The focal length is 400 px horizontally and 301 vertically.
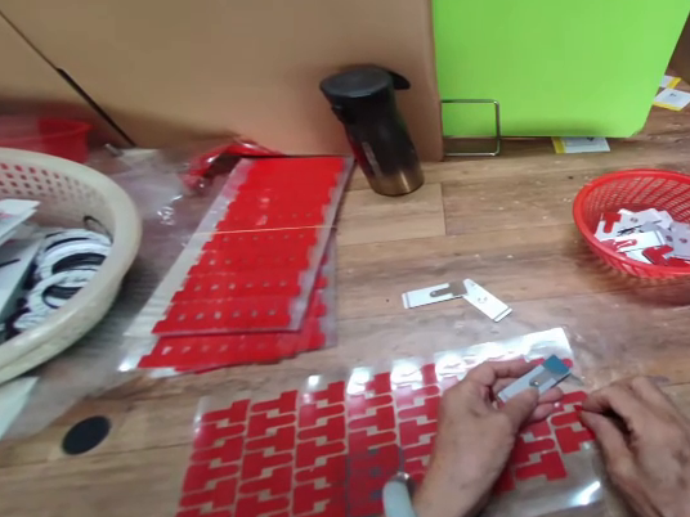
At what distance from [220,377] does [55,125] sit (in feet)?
1.462

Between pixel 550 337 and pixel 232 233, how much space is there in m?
0.387

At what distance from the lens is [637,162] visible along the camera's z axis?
0.441 m

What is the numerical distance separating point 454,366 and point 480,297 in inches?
3.43

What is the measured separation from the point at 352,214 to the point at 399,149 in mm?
123

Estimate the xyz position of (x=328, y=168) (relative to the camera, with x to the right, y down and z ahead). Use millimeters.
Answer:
(-21, -163, 578)

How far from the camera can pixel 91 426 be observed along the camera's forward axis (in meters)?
0.461

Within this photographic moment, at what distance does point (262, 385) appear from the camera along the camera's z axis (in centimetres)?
42.4

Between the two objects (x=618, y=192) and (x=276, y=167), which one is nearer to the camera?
(x=618, y=192)

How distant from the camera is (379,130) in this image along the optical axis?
436 mm

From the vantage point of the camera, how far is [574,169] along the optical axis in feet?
1.523

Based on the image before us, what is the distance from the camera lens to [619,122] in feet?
1.395

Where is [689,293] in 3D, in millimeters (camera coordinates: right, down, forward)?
(332, 53, 324)

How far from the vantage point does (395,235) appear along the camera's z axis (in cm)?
48.5

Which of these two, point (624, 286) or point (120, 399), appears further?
point (120, 399)

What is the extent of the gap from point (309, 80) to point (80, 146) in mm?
325

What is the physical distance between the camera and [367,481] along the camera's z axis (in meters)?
0.344

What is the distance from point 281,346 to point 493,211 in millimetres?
288

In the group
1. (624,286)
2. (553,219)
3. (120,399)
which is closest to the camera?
(624,286)

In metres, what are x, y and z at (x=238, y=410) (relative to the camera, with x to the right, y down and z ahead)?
(-0.078, 0.166, 0.418)

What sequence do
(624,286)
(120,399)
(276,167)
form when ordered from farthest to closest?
(276,167), (120,399), (624,286)

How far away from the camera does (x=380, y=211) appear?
0.515 meters
